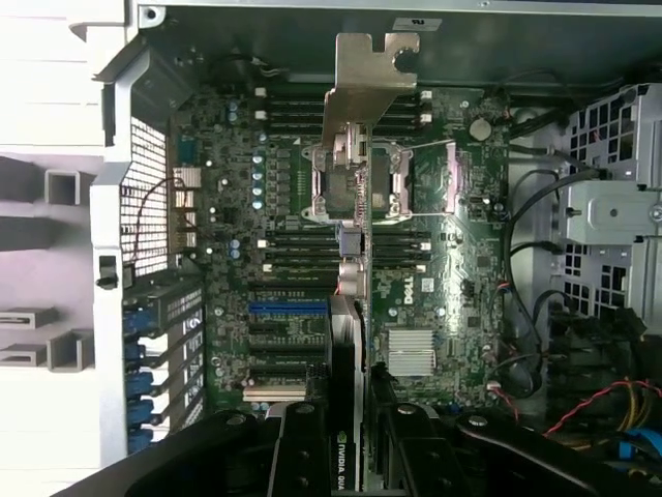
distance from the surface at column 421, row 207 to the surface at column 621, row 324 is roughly 185 mm
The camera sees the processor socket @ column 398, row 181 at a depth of 374 mm.
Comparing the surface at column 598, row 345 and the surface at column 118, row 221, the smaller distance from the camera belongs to the surface at column 118, row 221.
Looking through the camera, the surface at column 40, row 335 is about 394 mm away.
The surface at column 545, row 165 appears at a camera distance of 393 mm.
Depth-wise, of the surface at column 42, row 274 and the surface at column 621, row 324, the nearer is the surface at column 621, row 324.
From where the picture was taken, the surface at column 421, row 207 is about 382 mm away.
